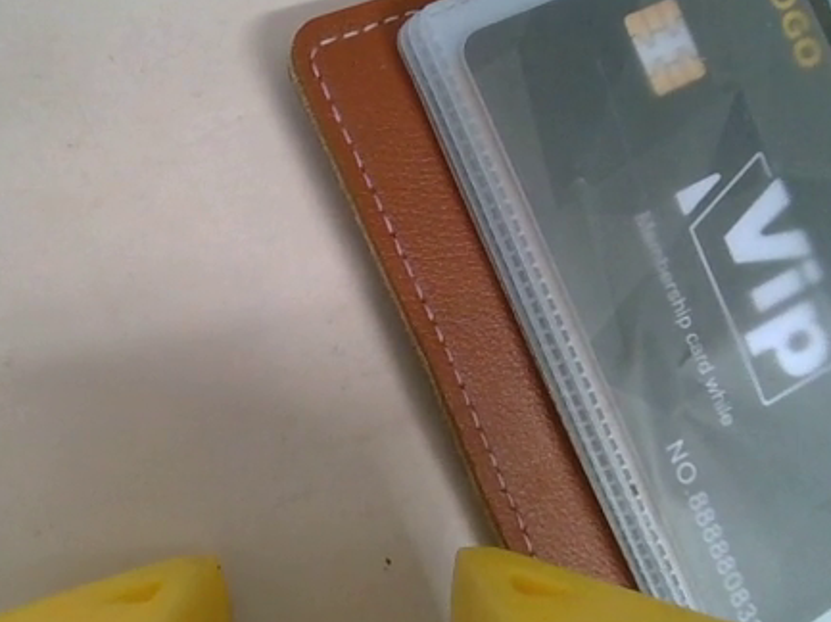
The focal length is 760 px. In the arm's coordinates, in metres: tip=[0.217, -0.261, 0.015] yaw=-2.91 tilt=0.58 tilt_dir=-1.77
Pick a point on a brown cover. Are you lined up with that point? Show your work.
Brown cover: pixel (352, 79)
Going straight down, the gripper lands at: (329, 580)
Error right in the image ≈ 0.002 m
Error up in the image ≈ 0.062 m
Image right, in the arm's axes = (cos(yaw), sin(yaw)) = (cos(-2.91), sin(-2.91)) = (-0.973, -0.230)
Image up, in the arm's axes = (-sin(yaw), cos(yaw)) = (0.230, -0.973)
Move = error right × image right + error up × image up = 0.002 × (-0.973, -0.230) + 0.062 × (0.230, -0.973) = (0.012, -0.061) m
Goal = tip + move = (0.217, -0.261) + (0.012, -0.061) = (0.229, -0.322) m
Distance to move = √(0.012² + (-0.061)²) = 0.062 m
Lined up (within 0.02 m)? 0.062 ≥ 0.02, so no
